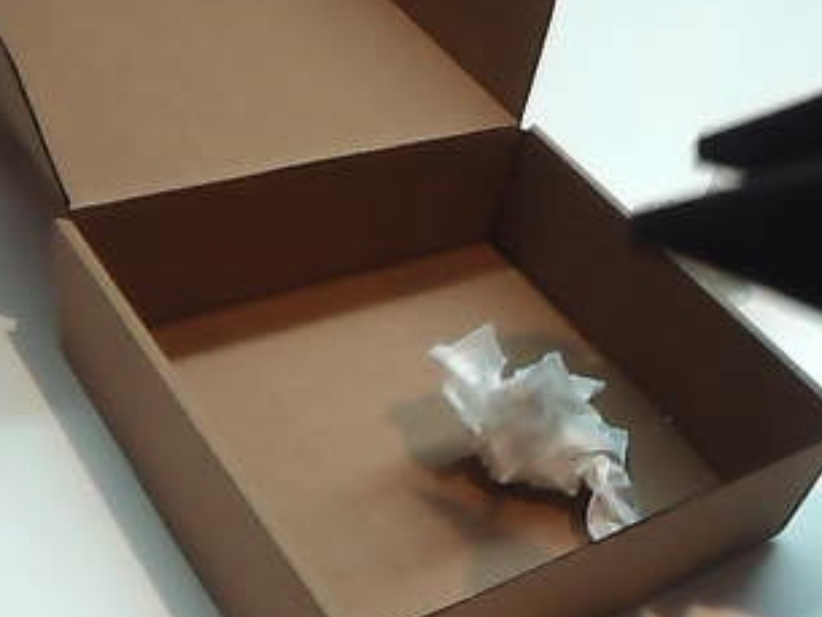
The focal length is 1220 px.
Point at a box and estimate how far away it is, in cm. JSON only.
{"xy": [260, 47], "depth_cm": 50.3}
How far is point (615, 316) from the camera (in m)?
0.491
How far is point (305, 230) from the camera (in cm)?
47.2
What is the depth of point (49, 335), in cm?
44.4
